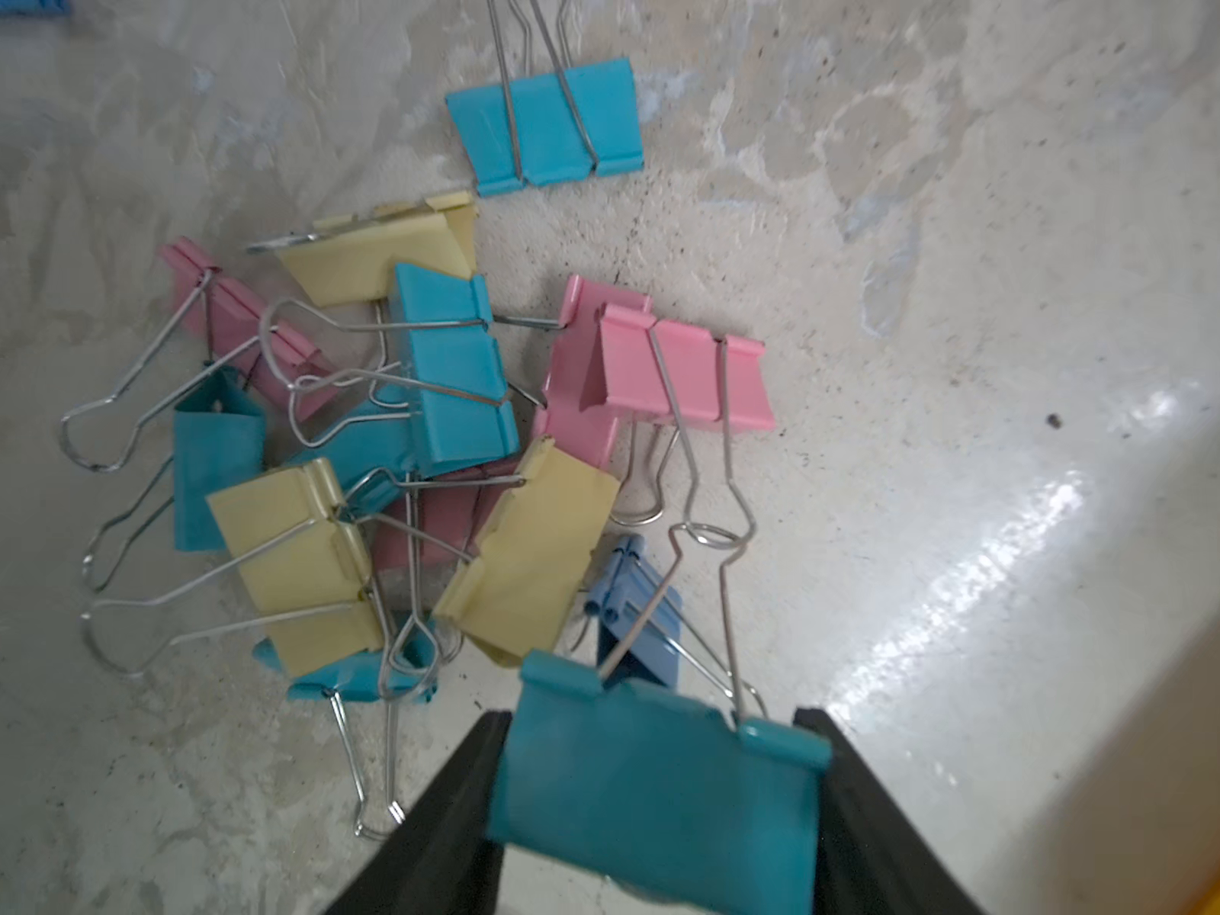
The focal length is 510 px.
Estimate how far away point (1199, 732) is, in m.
0.15
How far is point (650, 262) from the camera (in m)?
0.15
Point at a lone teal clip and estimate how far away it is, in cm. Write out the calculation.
Pixel: (546, 126)
Edges: (447, 105), (632, 73)
Size in the image = sqrt((632 - 447)^2 + (105 - 73)^2) = 188 px
True size: about 4.9 cm
Distance from the camera = focal length * true size / size in the image = 510 * 4.9 / 188 = 13.3 cm
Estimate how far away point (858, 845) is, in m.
0.07
